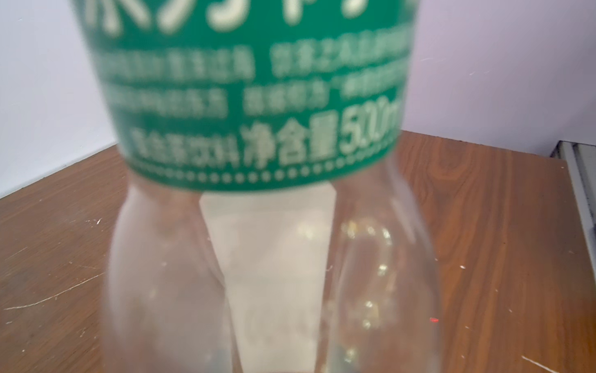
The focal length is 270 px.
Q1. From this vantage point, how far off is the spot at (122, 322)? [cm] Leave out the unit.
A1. 19.8

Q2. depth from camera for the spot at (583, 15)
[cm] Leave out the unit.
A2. 40.9

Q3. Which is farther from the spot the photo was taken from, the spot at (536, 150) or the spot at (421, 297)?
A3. spot at (536, 150)

